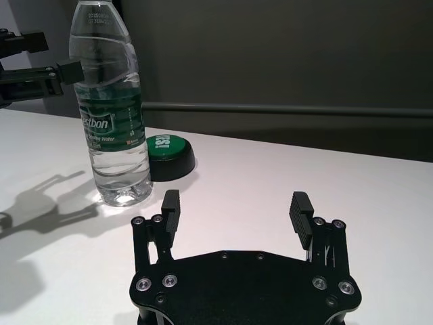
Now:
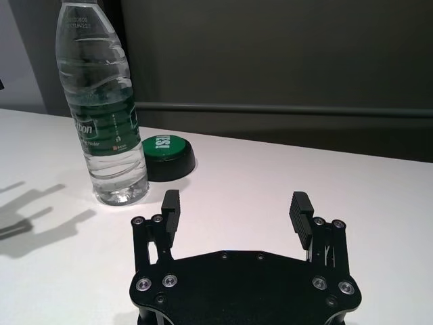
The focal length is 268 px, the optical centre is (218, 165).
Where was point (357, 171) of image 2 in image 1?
[357, 171]
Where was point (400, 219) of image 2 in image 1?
[400, 219]
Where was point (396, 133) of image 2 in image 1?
[396, 133]
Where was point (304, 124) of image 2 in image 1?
[304, 124]
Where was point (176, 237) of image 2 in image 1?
[176, 237]
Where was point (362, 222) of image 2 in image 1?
[362, 222]
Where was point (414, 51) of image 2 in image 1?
[414, 51]
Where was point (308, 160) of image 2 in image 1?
[308, 160]
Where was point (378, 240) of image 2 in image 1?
[378, 239]
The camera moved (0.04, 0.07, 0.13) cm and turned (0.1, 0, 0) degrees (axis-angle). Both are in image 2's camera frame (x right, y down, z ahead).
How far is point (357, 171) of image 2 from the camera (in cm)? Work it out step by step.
Same point in image 1: (357, 171)
Lens distortion: small
With the camera's turn undone = (357, 171) rotated by (-0.1, 0, 0) degrees = (357, 171)
Shift in x = 357 - 357 = 0 px, too small to triangulate
Depth by eye ≈ 37.0 cm
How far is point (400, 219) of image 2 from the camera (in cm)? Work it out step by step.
Same point in image 1: (400, 219)
Lens distortion: small
With the camera's turn undone = (400, 219) rotated by (-0.1, 0, 0) degrees = (400, 219)
Shift in x = 400 - 400 = 0 px, too small to triangulate
Depth by eye ≈ 28.7 cm
